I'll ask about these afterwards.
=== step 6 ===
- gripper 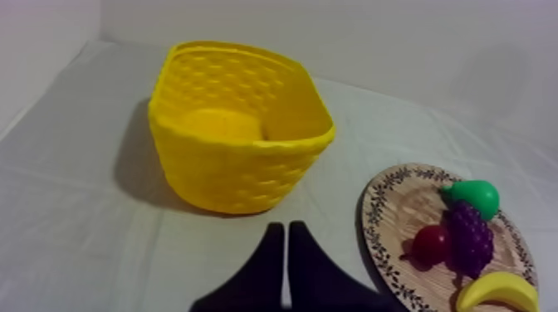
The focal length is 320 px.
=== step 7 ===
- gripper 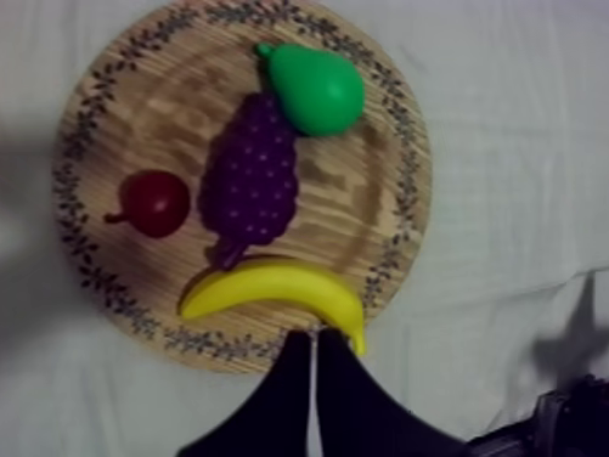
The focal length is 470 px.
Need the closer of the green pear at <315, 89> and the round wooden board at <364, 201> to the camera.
The green pear

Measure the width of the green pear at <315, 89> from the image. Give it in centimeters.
6.4 cm

